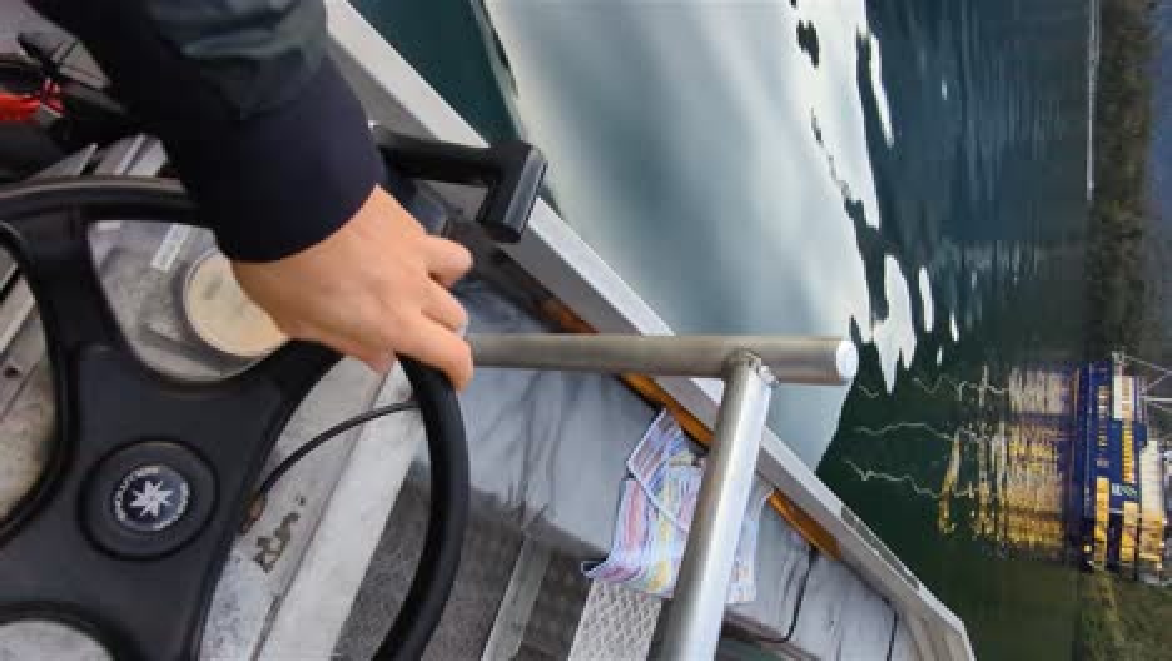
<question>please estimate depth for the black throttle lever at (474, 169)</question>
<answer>74.3 centimeters.</answer>
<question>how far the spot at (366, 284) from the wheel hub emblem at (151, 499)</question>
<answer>24.0 centimeters.</answer>
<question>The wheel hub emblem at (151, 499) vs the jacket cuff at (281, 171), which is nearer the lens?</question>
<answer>The jacket cuff.</answer>
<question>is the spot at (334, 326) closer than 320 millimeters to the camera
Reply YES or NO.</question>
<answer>NO.</answer>
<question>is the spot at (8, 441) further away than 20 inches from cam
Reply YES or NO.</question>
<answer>YES.</answer>
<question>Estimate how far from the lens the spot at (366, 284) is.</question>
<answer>61.1 centimeters.</answer>
